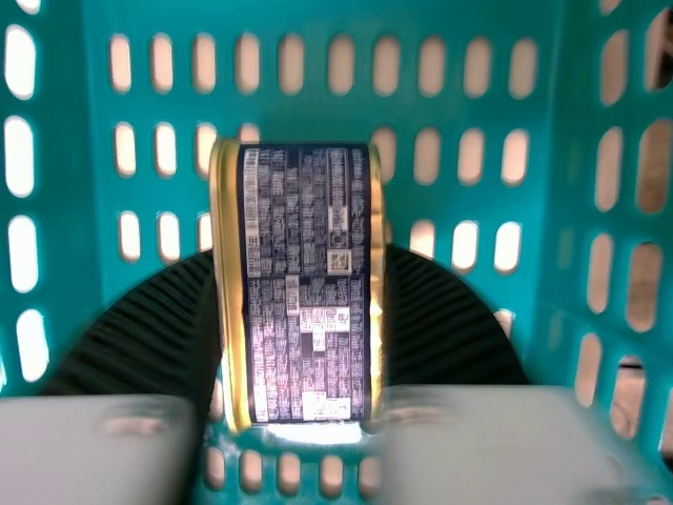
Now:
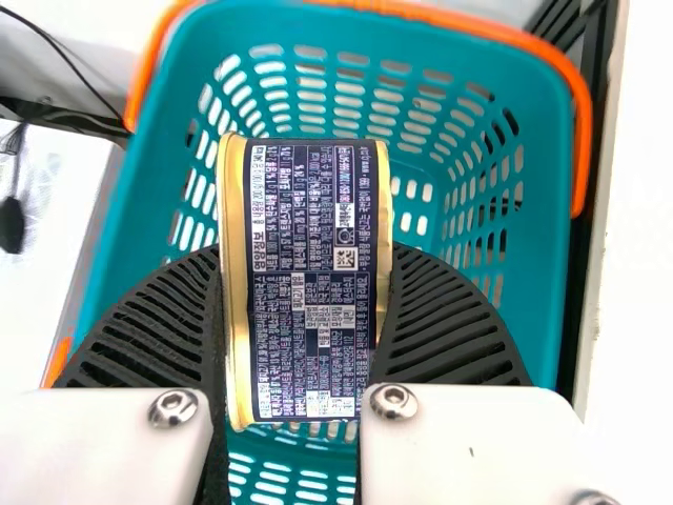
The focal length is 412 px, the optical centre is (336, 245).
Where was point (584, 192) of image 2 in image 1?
out of view
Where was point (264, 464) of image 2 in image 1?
out of view
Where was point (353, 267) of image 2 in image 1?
moved
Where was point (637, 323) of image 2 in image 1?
out of view
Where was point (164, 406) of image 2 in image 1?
on the gripper
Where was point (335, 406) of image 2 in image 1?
moved
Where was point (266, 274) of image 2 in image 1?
moved
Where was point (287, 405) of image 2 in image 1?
moved
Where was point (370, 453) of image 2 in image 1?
on the gripper
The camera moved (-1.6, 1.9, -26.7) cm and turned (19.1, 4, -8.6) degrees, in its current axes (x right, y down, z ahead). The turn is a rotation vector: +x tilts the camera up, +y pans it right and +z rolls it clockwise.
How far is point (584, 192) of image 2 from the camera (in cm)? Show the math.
Match in image 1: out of view, so can't triangulate
Depth by eye: about 23.4 cm
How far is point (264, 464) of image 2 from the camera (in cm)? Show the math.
Match in image 1: out of view, so can't triangulate
Depth by eye: about 36.9 cm
